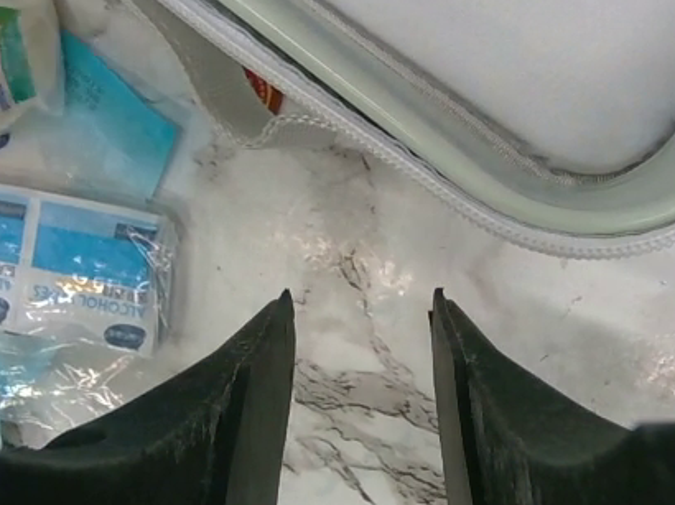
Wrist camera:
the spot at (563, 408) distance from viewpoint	8.3 cm
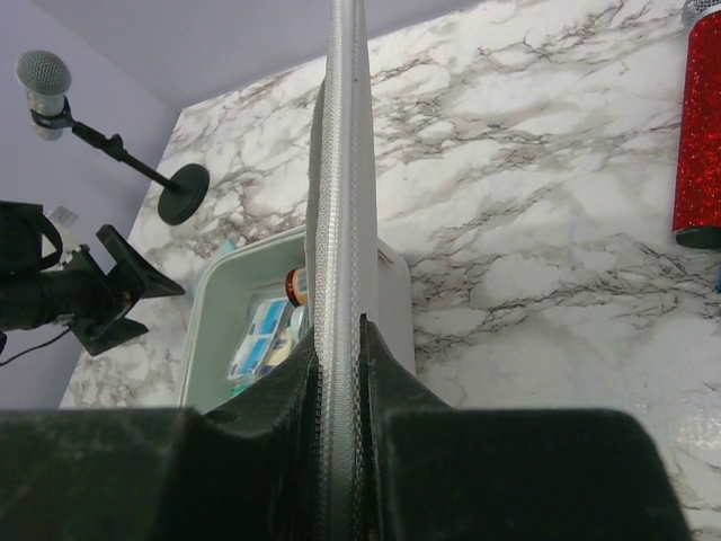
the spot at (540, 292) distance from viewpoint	36.9 cm
